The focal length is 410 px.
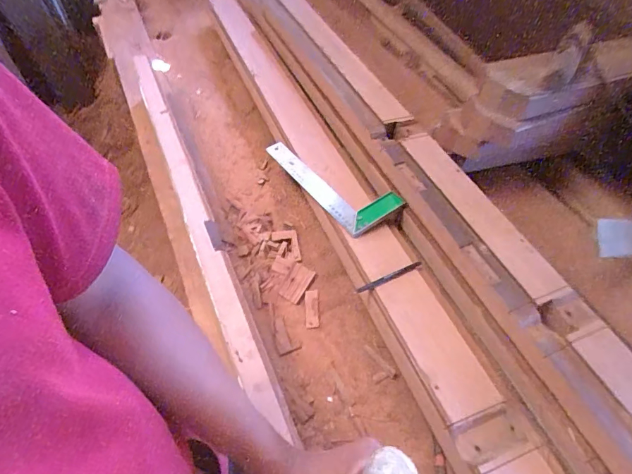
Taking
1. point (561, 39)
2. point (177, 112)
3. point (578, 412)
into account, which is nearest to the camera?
point (578, 412)

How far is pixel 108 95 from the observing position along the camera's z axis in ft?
5.109

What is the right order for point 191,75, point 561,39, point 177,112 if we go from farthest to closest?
point 191,75 → point 177,112 → point 561,39

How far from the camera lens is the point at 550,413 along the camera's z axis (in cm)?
56.5

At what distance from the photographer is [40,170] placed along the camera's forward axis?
25.2 cm

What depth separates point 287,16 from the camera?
1305mm

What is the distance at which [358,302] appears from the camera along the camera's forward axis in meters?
0.732

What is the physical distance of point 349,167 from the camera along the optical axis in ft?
3.094

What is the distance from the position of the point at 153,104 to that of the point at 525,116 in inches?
32.85

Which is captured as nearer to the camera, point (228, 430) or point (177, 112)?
point (228, 430)

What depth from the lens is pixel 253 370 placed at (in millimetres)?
582

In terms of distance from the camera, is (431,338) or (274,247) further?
(274,247)

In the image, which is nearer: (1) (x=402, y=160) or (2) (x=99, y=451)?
(2) (x=99, y=451)

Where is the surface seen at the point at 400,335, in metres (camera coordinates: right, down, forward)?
(0.132, 0.153, 0.638)

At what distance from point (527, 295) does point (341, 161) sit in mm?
492

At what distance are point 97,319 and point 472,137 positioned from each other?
0.720 m

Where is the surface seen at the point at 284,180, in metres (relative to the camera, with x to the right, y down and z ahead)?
(-0.074, -0.134, 0.969)

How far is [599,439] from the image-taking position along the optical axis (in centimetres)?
52.8

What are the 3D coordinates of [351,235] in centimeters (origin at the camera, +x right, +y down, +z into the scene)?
(6.6, -0.2, 76.6)

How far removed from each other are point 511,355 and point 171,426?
488mm

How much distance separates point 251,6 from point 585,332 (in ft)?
5.204

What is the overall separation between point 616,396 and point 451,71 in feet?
3.863

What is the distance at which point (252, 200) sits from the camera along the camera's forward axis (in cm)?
94.2
